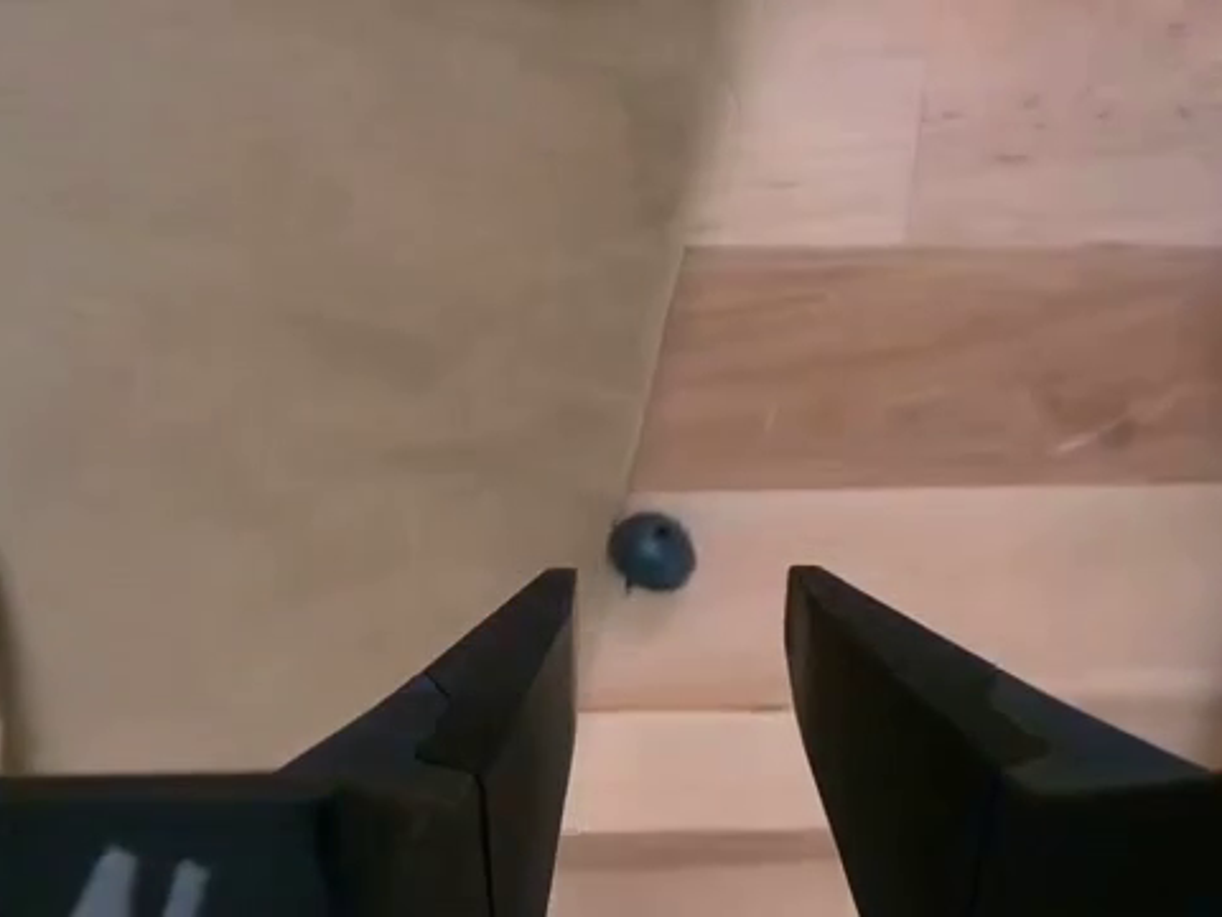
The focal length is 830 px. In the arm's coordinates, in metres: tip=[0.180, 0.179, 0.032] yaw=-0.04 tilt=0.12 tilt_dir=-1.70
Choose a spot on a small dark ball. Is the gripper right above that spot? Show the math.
Small dark ball: at (653, 548)
Where the gripper would land: (675, 448)
Error right in the image: about -0.004 m
Error up in the image: about -0.015 m
Image right, in the arm's axes = (cos(yaw), sin(yaw)) = (cos(-0.04), sin(-0.04)) = (0.999, -0.040)
Image up, in the arm's axes = (-sin(yaw), cos(yaw)) = (0.040, 0.999)
Move = error right * image right + error up * image up = -0.004 * (0.999, -0.040) + (-0.015) * (0.040, 0.999) = (-0.005, -0.015) m
Goal = tip + move = (0.180, 0.179) + (-0.005, -0.015) = (0.175, 0.164) m
Distance to move = sqrt((-0.005)^2 + (-0.015)^2) = 0.016 m
Lined up (within 0.02 m)? 0.016 < 0.02, so yes
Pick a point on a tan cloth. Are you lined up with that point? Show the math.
Tan cloth: at (306, 207)
Where the gripper would land: (675, 448)
Error right in the image: about -0.059 m
Error up in the image: about 0.043 m
Image right, in the arm's axes = (cos(yaw), sin(yaw)) = (cos(-0.04), sin(-0.04)) = (0.999, -0.040)
Image up, in the arm's axes = (-sin(yaw), cos(yaw)) = (0.040, 0.999)
Move = error right * image right + error up * image up = -0.059 * (0.999, -0.040) + 0.043 * (0.040, 0.999) = (-0.057, 0.045) m
Goal = tip + move = (0.180, 0.179) + (-0.057, 0.045) = (0.123, 0.224) m
Distance to move = sqrt((-0.057)^2 + 0.045^2) = 0.073 m
Lined up (within 0.02 m)? 0.073 >= 0.02, so no
